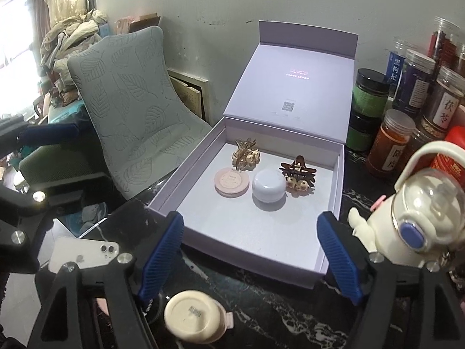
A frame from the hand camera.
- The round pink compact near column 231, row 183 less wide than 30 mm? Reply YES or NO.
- NO
